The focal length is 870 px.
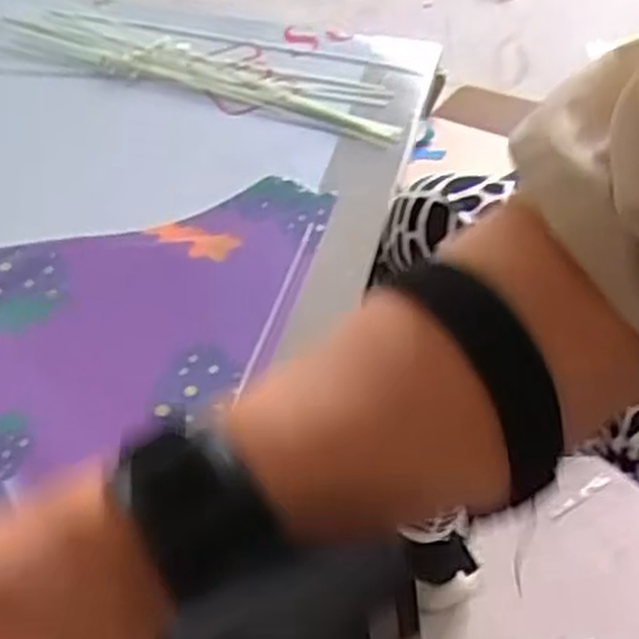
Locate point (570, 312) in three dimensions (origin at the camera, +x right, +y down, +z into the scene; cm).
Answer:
(7.4, -0.2, 25.6)

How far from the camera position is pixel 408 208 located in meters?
0.59

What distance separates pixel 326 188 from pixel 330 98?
108 millimetres

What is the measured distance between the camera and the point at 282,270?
1.963ft

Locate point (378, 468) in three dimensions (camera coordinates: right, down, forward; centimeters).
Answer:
(1.7, 4.3, 24.8)

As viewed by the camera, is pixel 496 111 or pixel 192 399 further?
pixel 496 111

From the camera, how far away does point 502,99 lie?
4.552ft

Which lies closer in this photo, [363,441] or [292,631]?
[292,631]

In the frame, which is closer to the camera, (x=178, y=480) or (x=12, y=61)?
(x=178, y=480)

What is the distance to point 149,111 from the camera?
699 millimetres

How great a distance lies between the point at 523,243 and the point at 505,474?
2.75 inches

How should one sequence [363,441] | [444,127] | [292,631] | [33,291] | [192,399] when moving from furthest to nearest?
[444,127], [33,291], [192,399], [363,441], [292,631]

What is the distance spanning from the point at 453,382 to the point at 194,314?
0.34 m

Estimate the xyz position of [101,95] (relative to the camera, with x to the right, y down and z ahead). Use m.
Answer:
(-0.179, -0.183, 0.713)

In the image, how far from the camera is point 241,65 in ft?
2.45

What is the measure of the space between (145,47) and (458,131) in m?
0.71

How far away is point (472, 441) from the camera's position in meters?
0.26

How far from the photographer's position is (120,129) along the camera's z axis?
0.70 metres

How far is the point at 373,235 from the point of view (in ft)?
2.03

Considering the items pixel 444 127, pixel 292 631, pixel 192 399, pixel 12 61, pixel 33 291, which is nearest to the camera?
pixel 292 631

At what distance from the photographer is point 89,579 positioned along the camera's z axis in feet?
0.74

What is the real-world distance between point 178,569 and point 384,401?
74 mm

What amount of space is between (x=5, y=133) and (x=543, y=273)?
0.56 meters
